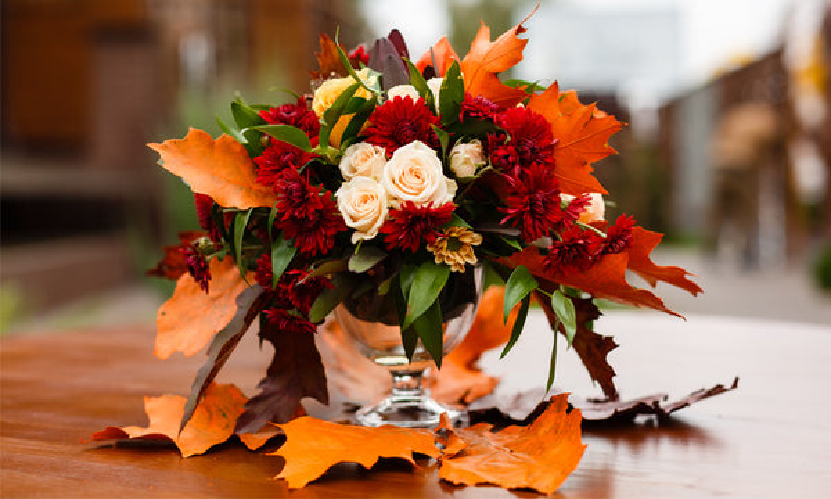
the flower bouquet at pixel (399, 215) ↔ the clear glass vase at pixel (392, 355) distance (cm) ... 14.6
Euclidean distance point (536, 175) to the red chrysanthemum at pixel (532, 203) (cm) ... 1.9
distance from camera to point (536, 175) (cm) ... 85.8
the flower bouquet z distance from camera (cm) ... 85.2
Distance (point (493, 255), point (301, 272)) (cm) ... 13.7
point (475, 82) depth estimate (cm) ... 91.1
point (493, 255) depth from viewpoint (cm) ... 89.3
